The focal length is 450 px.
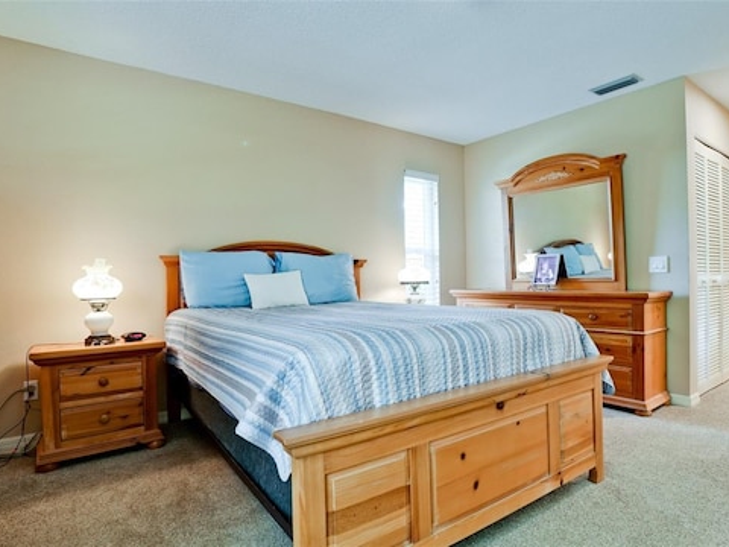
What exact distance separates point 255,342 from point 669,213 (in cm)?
316

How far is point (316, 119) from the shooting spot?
3867 mm

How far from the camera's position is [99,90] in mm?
2970

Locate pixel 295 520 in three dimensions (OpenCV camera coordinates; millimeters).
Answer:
(-191, 692, 1257)

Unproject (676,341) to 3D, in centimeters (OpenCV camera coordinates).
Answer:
(230, 50, 320)

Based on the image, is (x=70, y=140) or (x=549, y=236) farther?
(x=549, y=236)

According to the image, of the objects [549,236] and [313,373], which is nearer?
[313,373]

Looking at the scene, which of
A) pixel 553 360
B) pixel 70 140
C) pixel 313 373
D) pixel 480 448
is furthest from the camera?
pixel 70 140

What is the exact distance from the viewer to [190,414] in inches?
117

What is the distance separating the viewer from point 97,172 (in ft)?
9.69

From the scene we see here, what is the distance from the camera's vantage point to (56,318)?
2826 mm

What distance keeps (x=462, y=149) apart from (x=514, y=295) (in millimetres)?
1986

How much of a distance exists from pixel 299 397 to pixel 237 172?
8.36 feet

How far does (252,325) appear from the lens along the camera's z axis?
81.0 inches

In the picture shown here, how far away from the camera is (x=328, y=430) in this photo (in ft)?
4.09

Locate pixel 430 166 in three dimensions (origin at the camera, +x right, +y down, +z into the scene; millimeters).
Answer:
(699, -1121, 4644)

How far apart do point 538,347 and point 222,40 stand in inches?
98.1

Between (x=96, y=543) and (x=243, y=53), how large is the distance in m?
2.69

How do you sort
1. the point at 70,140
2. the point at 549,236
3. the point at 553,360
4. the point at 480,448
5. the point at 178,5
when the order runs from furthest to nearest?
the point at 549,236, the point at 70,140, the point at 178,5, the point at 553,360, the point at 480,448

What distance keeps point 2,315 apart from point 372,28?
272cm

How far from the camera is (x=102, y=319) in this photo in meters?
2.60

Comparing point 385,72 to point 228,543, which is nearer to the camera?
point 228,543

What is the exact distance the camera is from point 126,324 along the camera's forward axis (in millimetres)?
3041
